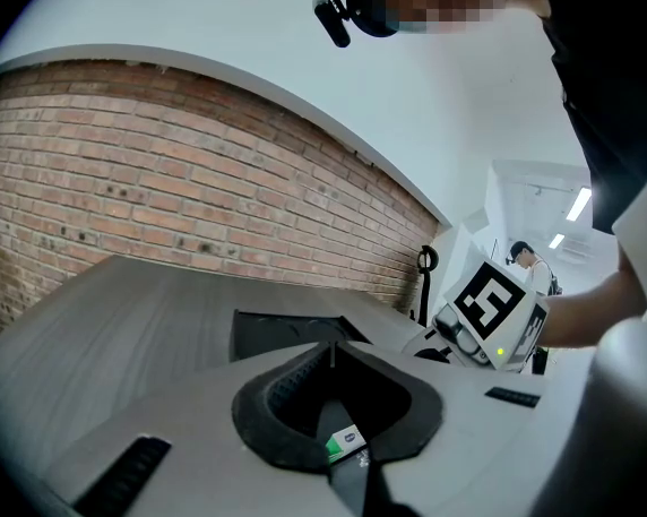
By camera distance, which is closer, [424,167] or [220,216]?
[220,216]

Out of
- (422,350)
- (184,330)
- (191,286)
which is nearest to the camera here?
(422,350)

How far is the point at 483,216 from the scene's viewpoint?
108.9 centimetres

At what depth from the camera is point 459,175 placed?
107.4 cm

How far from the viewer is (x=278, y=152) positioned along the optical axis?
587mm

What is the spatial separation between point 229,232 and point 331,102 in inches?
23.80

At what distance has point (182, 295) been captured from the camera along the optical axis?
377mm

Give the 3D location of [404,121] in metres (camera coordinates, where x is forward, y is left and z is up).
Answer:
(0.669, -0.397, 0.690)

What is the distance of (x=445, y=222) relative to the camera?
1179 mm

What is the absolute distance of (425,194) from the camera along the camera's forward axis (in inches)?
34.65

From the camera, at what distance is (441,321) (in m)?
0.143

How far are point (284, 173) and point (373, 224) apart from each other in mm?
546

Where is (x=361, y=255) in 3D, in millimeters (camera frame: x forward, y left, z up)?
(933, -210, 19)

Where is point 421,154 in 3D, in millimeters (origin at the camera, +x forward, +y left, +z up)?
(784, -540, 585)

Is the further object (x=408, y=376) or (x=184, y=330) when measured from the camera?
(x=184, y=330)

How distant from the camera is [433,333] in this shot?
0.169 m

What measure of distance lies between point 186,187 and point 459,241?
1.775m

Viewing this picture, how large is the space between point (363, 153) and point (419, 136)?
397mm

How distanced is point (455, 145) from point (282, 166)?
1311 millimetres

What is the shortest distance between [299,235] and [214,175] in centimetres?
39.7

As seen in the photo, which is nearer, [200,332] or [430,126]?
[200,332]

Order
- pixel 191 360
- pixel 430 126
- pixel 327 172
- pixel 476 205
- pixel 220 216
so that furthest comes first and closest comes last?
pixel 476 205 → pixel 430 126 → pixel 327 172 → pixel 220 216 → pixel 191 360

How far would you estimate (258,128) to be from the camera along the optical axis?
52.4 centimetres
